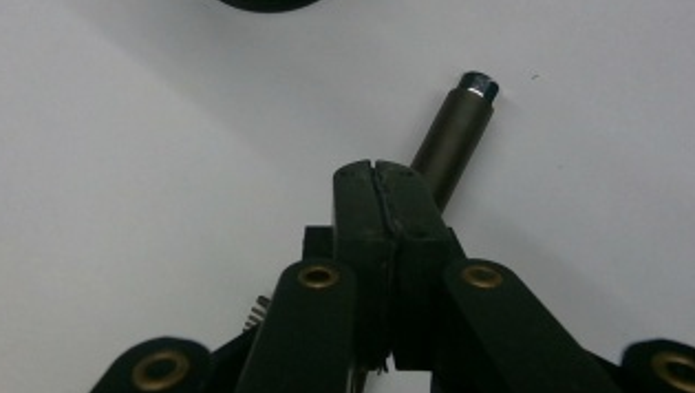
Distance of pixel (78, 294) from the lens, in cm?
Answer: 17.9
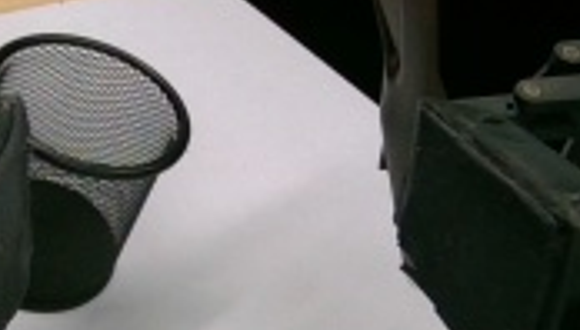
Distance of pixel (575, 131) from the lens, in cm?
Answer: 24.3
